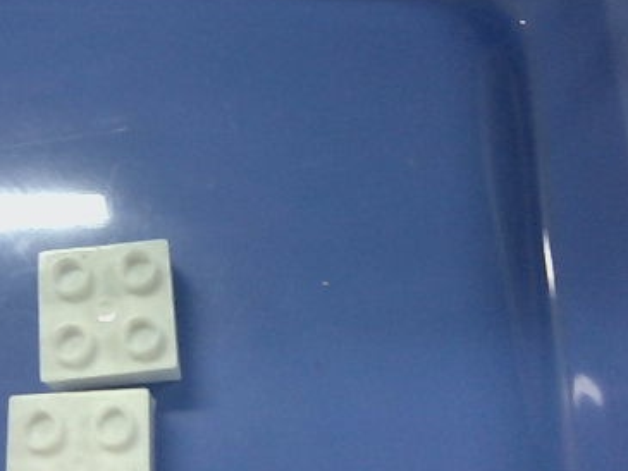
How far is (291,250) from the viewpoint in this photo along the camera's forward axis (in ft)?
0.716

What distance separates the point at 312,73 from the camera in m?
0.237

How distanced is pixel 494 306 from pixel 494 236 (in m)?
0.020

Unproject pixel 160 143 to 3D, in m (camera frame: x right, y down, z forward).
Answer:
(-0.043, -0.026, 0.224)

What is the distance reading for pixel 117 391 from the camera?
18.4 cm

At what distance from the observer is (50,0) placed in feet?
0.772

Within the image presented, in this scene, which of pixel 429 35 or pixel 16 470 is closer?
pixel 16 470

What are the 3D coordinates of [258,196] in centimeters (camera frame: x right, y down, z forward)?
(-1.5, -1.1, 22.2)

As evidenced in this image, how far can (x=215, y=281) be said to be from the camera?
0.213 m

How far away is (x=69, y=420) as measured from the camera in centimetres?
18.1

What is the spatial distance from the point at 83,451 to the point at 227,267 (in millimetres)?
62

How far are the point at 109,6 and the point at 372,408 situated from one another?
5.52 inches

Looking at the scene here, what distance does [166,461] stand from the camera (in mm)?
198

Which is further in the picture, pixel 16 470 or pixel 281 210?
pixel 281 210

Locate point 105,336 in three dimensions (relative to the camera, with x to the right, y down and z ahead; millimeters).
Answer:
(-49, 24, 187)

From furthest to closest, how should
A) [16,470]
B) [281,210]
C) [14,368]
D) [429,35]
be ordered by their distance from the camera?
1. [429,35]
2. [281,210]
3. [14,368]
4. [16,470]

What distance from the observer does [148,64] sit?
0.232m

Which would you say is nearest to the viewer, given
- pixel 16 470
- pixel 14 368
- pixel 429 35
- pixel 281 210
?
pixel 16 470

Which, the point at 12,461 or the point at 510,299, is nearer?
the point at 12,461

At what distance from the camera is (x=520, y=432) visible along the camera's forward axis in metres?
0.209

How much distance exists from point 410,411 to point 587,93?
0.313ft

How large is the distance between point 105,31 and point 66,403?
11.3 cm

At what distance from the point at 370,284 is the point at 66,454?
3.51 inches
